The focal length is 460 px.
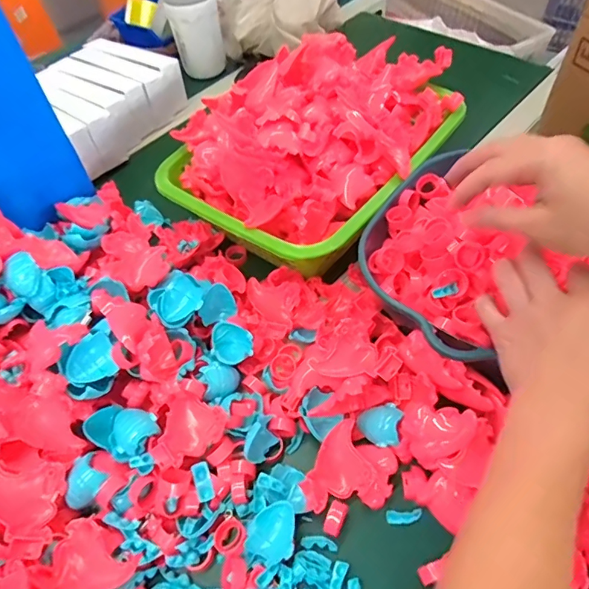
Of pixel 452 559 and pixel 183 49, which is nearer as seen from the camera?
pixel 452 559

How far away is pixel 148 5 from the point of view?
0.82 meters

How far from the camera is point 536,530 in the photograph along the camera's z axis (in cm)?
25.6

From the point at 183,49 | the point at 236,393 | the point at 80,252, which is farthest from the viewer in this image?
the point at 183,49

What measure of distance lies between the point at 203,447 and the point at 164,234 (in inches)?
10.17

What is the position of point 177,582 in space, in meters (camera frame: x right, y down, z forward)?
(-0.093, 0.229, 0.368)

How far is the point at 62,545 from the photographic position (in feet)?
1.18

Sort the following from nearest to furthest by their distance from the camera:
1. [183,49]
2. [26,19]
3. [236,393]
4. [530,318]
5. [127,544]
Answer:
1. [530,318]
2. [127,544]
3. [236,393]
4. [183,49]
5. [26,19]

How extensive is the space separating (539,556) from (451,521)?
0.451ft

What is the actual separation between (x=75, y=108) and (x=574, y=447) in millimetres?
712

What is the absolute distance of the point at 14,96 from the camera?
0.46 meters

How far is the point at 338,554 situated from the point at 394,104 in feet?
1.62

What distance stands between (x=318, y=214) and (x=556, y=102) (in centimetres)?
36.5

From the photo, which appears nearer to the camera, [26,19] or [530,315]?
[530,315]

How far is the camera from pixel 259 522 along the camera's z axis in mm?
375

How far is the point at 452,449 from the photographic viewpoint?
0.37m

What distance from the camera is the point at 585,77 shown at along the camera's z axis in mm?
548

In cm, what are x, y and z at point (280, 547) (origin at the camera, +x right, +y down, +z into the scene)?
(-1.1, 20.0, 36.5)

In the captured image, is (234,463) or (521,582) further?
(234,463)

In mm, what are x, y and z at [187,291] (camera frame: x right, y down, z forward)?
(-108, -3, 468)

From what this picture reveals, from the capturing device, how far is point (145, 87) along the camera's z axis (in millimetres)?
692

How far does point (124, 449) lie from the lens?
15.54 inches

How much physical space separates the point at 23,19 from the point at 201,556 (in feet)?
8.22
